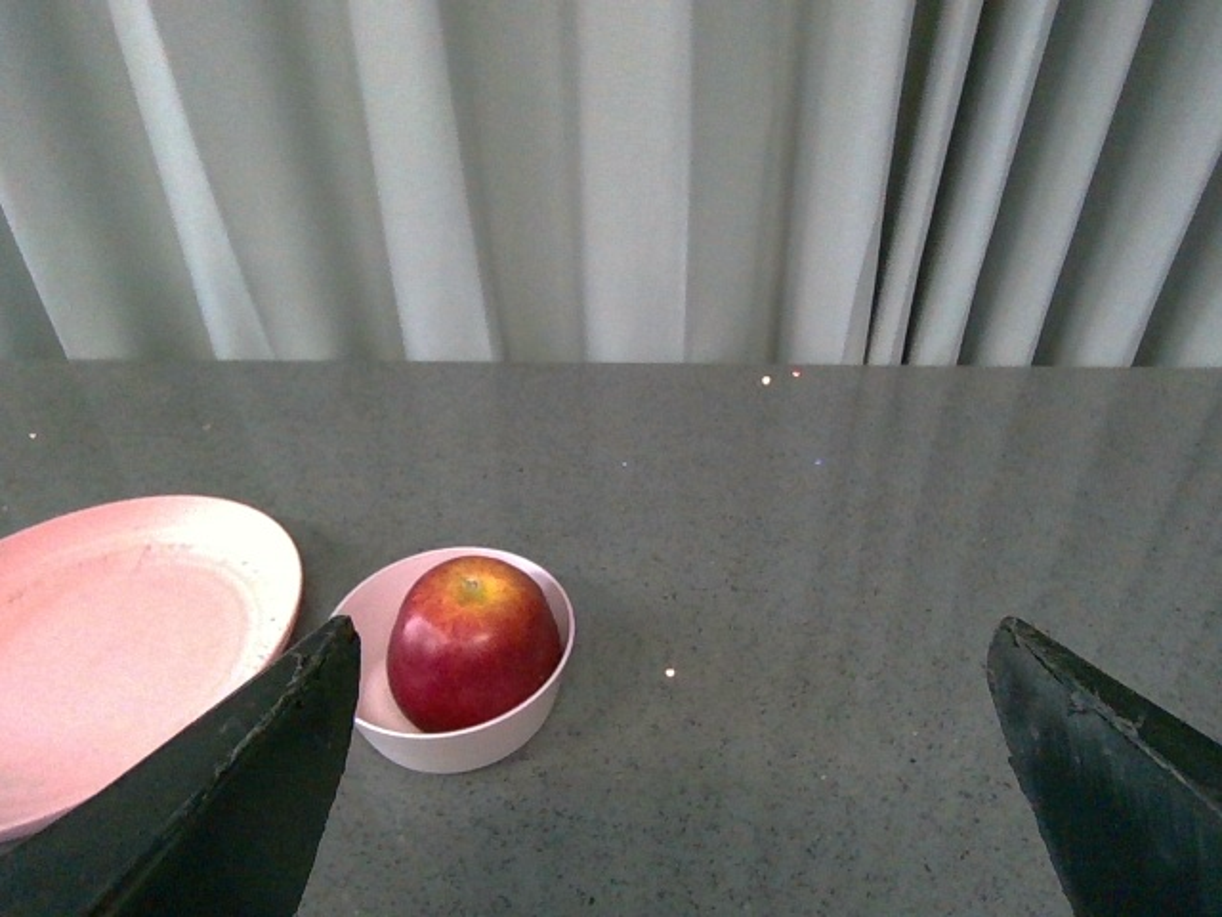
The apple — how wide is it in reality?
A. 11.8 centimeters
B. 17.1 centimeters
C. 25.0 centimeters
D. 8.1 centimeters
D
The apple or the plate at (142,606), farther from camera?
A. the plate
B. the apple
A
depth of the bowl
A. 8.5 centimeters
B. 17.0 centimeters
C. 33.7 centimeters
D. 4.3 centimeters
C
